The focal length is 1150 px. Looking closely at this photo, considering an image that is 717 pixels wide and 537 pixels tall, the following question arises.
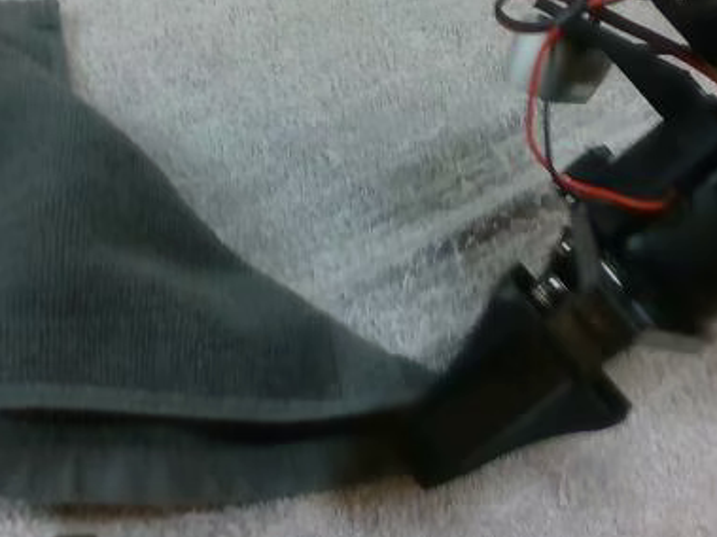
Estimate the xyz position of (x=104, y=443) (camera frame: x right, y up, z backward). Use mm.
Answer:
(-80, -55, -375)

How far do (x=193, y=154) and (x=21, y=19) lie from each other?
87 mm

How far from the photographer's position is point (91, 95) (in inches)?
17.68

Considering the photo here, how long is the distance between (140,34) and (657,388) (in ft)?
0.813

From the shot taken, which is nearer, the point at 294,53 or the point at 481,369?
the point at 481,369

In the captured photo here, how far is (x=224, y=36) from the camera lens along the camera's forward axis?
476 mm

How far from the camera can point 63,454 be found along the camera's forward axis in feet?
1.216

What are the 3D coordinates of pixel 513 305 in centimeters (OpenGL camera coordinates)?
(4.6, -1.1, -33.9)

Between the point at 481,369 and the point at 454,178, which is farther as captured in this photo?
the point at 454,178

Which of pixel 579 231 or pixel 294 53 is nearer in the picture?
pixel 579 231

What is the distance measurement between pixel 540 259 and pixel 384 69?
0.106 m

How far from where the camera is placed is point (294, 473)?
39.0 cm

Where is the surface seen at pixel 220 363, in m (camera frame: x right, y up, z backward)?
(-0.046, -0.032, -0.389)

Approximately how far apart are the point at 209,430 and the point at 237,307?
0.043m

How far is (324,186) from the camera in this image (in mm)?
451

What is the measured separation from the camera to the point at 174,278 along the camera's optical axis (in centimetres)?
39.8

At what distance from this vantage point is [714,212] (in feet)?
1.050

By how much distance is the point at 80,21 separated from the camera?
1.525 ft

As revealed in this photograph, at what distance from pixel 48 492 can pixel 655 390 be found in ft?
0.729

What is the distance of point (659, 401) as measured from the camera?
0.436m

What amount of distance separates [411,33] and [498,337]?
0.657ft
